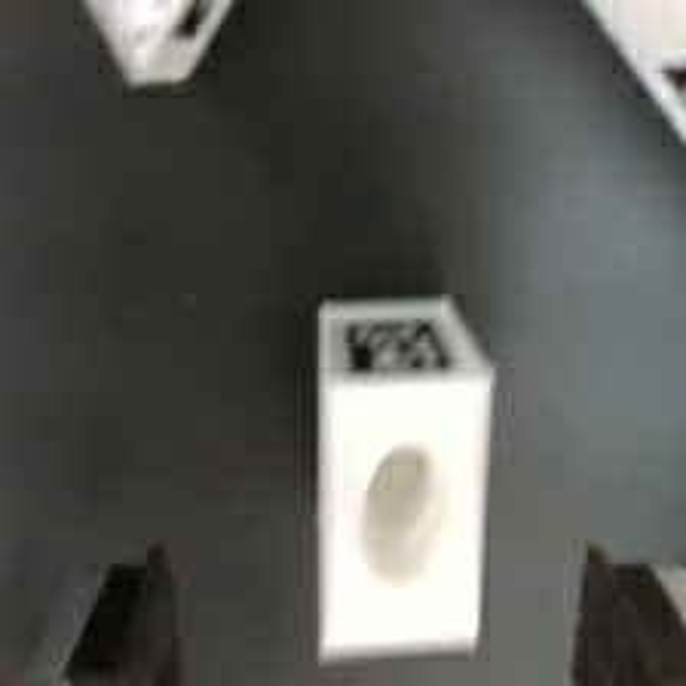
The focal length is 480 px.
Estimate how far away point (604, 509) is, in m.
0.129
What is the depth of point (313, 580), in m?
0.125
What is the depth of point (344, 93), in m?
0.108
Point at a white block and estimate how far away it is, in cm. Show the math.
Pixel: (405, 390)
Edges: (320, 479), (485, 479)
Apparent span = 485 - 320 = 165 px
Actual span ~ 3.1 cm
Distance = focal length * actual span / apparent span = 480 * 3.1 / 165 = 9.0 cm
